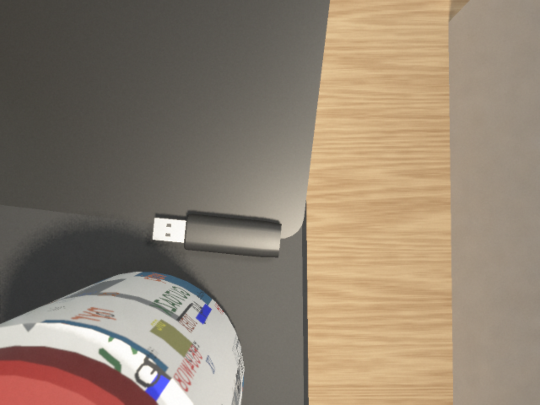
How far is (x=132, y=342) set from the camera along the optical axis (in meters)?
0.12

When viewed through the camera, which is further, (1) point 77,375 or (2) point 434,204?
(2) point 434,204

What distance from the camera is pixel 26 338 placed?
11.8 centimetres

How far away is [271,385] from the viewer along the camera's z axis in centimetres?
22.3

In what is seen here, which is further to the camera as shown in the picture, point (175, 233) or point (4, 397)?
point (175, 233)

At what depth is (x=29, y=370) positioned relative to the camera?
0.10 m

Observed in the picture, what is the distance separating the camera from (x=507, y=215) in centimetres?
82.3

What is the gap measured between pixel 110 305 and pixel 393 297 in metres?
0.98

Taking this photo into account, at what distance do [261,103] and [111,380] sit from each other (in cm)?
13.8

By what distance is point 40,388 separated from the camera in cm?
10.1

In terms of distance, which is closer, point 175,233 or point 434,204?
point 175,233

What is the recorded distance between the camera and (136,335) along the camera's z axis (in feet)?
0.42

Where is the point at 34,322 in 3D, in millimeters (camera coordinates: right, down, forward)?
(-49, 25, 121)

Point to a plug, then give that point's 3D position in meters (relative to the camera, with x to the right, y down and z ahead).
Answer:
(221, 234), at (-0.018, 0.012, 0.212)

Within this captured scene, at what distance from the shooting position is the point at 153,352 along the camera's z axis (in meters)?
0.12

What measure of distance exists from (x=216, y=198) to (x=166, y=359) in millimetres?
102

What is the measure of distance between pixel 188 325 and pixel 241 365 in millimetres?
51

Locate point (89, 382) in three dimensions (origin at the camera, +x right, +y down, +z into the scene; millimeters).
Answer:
(-32, 32, 102)
